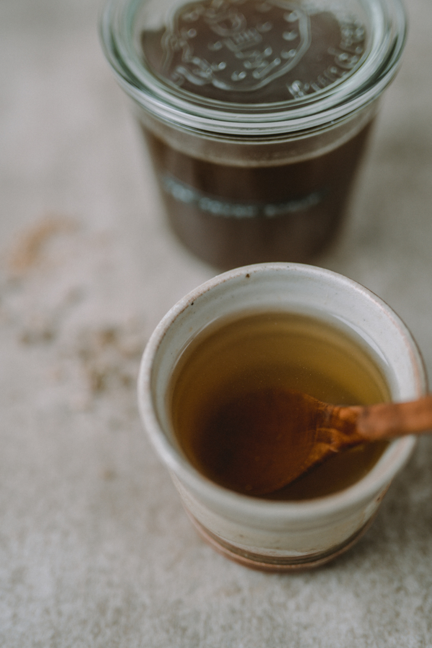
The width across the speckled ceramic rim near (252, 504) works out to 7.4 cm.
